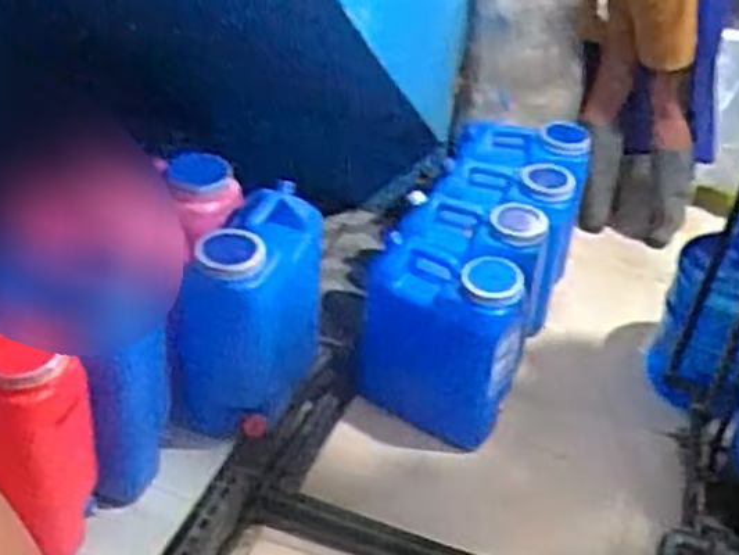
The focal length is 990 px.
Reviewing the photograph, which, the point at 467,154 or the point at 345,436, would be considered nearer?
the point at 345,436

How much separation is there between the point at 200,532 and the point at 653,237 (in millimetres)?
1614

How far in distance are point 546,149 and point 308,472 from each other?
0.951m

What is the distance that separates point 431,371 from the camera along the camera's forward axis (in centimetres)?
207.1

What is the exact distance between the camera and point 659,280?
268.9cm

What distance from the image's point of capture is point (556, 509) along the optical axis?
6.987 ft

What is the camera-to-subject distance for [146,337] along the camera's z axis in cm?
180.7

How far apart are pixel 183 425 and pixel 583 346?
42.19 inches

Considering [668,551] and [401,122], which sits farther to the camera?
[401,122]

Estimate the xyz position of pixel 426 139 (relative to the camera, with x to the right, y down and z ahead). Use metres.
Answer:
(0.139, -0.337, 2.426)

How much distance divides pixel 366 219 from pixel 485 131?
1.318 feet

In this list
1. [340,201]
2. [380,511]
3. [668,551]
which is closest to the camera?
[668,551]

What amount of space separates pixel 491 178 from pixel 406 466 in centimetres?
72.9

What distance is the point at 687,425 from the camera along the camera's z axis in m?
2.250

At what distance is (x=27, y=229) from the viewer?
183.8cm

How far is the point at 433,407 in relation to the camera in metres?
2.104

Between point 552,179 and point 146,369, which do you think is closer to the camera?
point 146,369

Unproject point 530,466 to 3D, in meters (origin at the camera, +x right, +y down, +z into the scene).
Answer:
(0.361, 0.425, 2.224)

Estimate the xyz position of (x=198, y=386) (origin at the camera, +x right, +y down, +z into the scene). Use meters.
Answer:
(-0.313, 0.200, 1.836)

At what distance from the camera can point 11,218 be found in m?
1.836

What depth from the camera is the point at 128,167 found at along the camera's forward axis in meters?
1.698

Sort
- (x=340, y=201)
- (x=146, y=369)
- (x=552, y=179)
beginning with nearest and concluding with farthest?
1. (x=146, y=369)
2. (x=552, y=179)
3. (x=340, y=201)

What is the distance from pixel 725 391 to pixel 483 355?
1.901 feet
